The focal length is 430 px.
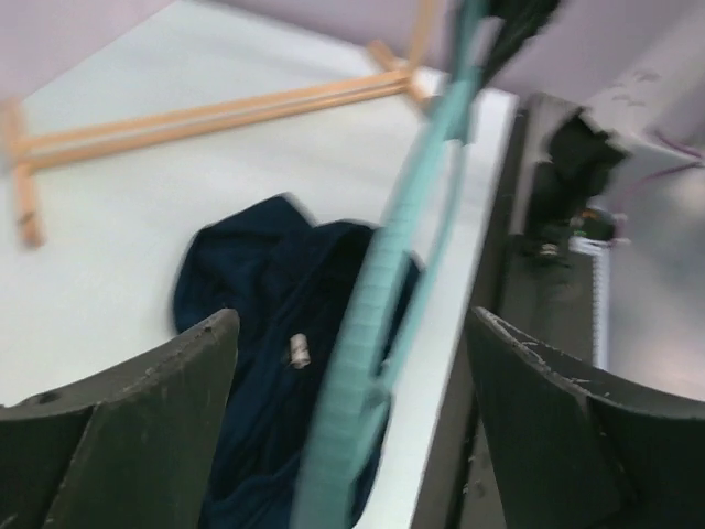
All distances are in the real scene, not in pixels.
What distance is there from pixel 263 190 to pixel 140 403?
523 mm

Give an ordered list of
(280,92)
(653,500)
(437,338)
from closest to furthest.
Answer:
(653,500), (437,338), (280,92)

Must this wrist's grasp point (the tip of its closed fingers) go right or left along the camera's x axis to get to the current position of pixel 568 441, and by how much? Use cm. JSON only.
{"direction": "right", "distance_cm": 4.1}

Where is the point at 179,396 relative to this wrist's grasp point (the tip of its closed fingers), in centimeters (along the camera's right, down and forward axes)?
(-4.0, 1.2, -4.9)

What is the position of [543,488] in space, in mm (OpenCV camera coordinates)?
(39, 46, 89)

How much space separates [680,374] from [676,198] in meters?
0.332

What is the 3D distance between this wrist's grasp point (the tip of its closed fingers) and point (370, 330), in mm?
24

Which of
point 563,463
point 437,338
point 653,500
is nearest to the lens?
point 653,500

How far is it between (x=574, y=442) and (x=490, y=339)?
0.156 feet

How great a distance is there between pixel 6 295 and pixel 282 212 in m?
0.311

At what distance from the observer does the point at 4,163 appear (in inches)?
21.61

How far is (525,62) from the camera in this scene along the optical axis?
770 millimetres

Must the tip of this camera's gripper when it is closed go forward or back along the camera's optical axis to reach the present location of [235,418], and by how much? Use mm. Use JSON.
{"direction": "forward", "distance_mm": 208}

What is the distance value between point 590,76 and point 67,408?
0.902 m

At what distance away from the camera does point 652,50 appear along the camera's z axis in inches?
18.30

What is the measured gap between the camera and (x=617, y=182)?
69.0 centimetres

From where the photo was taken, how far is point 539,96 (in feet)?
2.638

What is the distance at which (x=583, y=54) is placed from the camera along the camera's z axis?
0.733 metres

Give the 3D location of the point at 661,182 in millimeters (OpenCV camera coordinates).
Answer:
(506, -142, 706)

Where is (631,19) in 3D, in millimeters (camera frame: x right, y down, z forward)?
(436, -393, 675)

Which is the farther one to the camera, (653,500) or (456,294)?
(456,294)

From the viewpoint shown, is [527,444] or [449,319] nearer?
[527,444]

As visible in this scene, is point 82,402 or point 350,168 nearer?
point 82,402

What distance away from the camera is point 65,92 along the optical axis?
64.5 centimetres

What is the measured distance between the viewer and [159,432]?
90 mm

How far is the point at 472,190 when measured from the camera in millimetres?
637

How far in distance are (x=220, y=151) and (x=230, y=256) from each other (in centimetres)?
21.0
